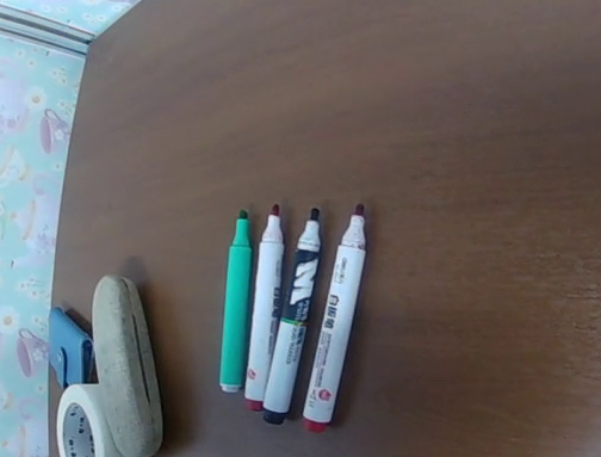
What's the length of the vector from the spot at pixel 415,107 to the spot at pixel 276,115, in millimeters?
Close to 113 millimeters.
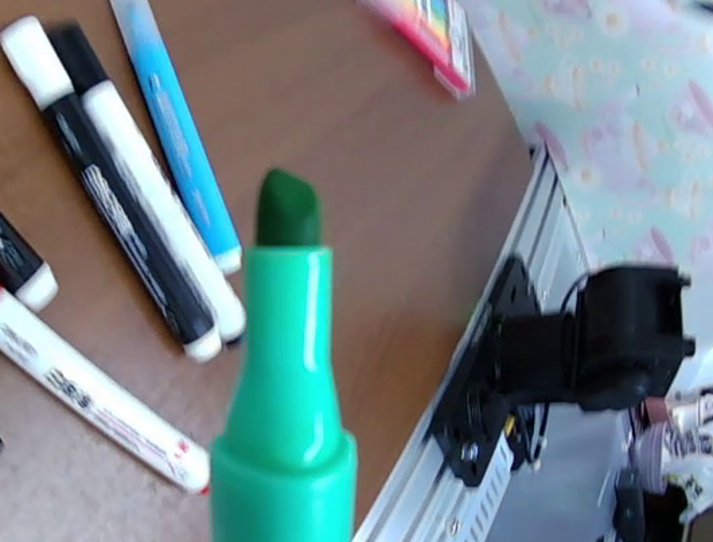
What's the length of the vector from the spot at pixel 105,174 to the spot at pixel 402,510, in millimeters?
Close to 237 millimeters.
